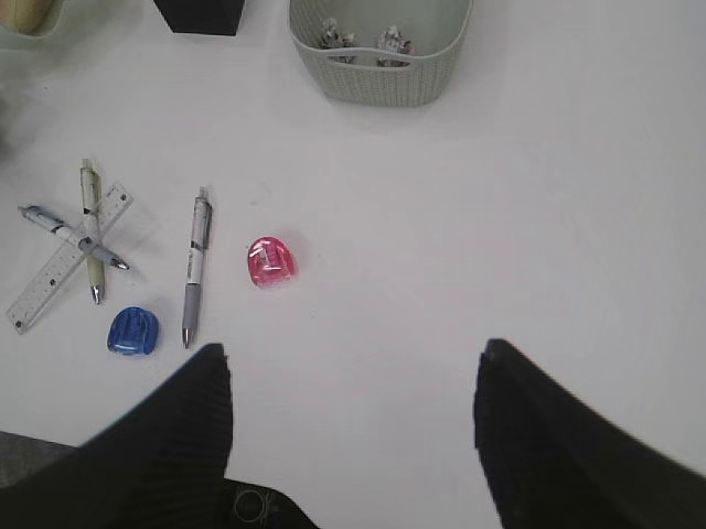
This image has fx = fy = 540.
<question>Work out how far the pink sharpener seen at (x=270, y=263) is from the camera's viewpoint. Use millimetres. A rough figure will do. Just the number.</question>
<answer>468</answer>
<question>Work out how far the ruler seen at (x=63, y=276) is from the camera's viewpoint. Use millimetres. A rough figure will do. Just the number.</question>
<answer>485</answer>
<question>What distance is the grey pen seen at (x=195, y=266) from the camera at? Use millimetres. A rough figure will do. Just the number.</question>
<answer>482</answer>
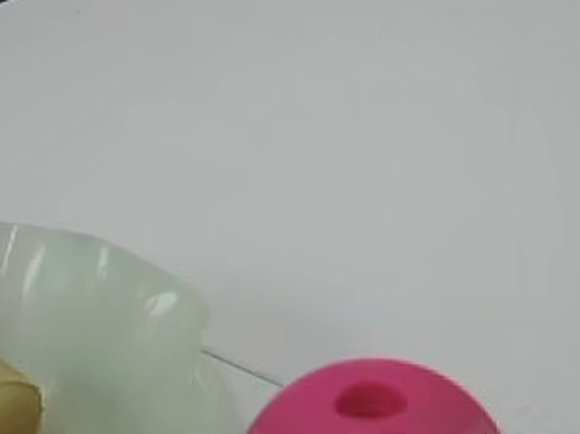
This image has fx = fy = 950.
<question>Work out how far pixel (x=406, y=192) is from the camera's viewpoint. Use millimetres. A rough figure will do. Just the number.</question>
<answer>474</answer>
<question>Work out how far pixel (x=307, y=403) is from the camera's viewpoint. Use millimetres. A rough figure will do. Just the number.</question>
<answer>106</answer>
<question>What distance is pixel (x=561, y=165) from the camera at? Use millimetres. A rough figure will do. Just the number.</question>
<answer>483</answer>
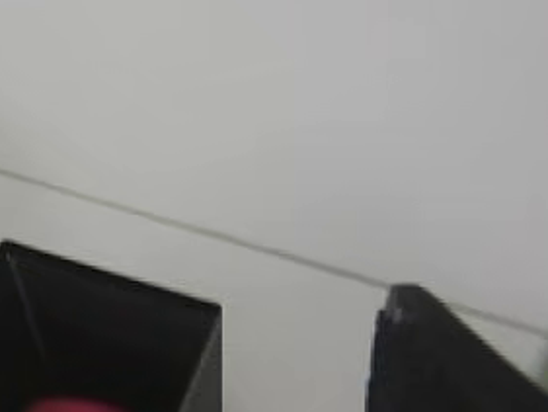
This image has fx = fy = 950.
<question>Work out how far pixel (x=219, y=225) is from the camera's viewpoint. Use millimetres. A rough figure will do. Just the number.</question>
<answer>424</answer>
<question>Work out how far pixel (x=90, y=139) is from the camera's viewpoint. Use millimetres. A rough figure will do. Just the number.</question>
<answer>448</answer>
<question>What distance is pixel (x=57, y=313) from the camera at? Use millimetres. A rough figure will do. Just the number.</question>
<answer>308</answer>
